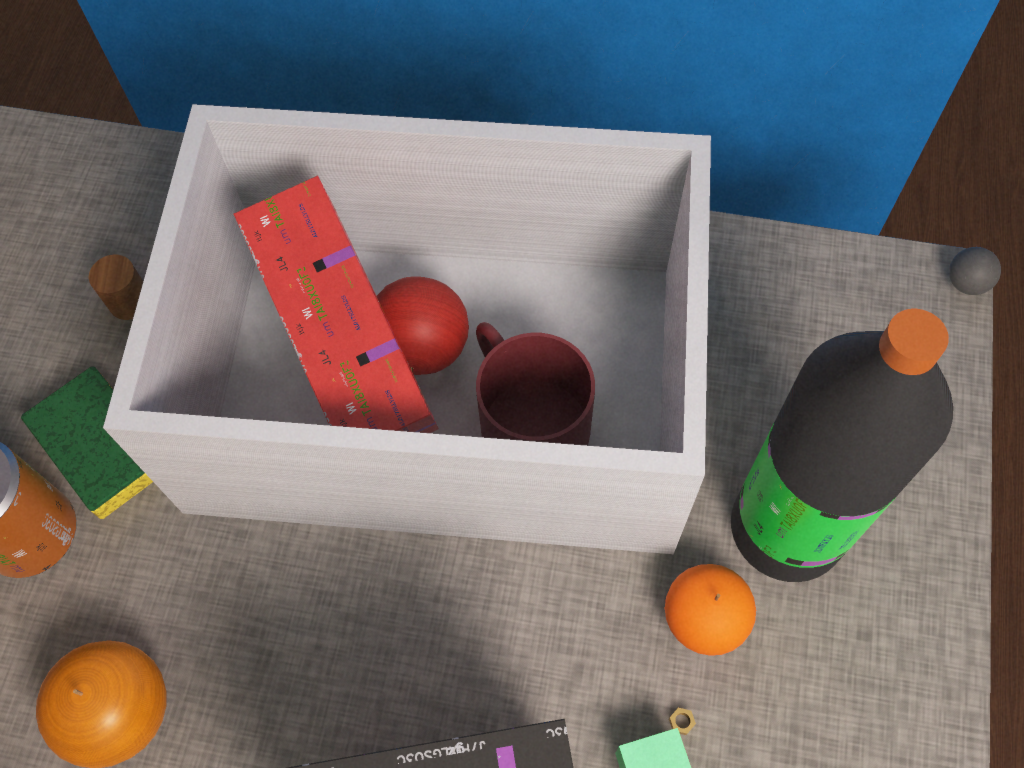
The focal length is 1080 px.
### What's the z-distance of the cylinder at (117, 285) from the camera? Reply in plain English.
The cylinder at (117, 285) is at a depth of 88cm.

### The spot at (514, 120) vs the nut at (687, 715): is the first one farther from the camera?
Yes

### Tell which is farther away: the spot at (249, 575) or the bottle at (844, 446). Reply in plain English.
From the camera's viewpoint, the farther of the spot at (249, 575) and the bottle at (844, 446) is the spot at (249, 575).

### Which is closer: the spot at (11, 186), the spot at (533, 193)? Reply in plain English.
Of the spot at (11, 186) and the spot at (533, 193), the one in front from the camera's view is the spot at (533, 193).

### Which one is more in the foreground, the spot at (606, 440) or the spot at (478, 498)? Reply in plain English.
Of the spot at (606, 440) and the spot at (478, 498), the camera is closer to the spot at (478, 498).

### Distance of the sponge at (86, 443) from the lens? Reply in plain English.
The distance between the lens and the sponge at (86, 443) is 84cm.

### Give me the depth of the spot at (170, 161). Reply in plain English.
The camera sees the spot at (170, 161) at a depth of 98cm.

